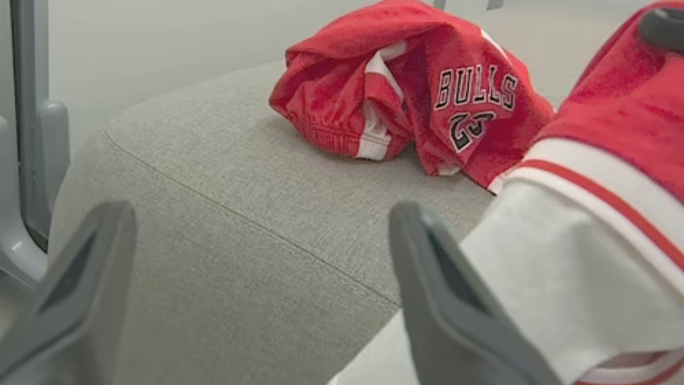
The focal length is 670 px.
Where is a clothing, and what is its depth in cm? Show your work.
Position in the image: (396, 80)
Endpoints: (400, 152), (432, 7)
Size in pixels = √((432 − 400)² + (152 − 7)²) = 148 px
Physical size ≈ 10.2 cm
Distance from the camera = focal length × physical size ÷ size in pixels = 670 × 10.2 ÷ 148 = 46.2 cm
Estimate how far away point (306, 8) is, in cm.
113.2
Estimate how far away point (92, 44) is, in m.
0.805
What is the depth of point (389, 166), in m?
0.459
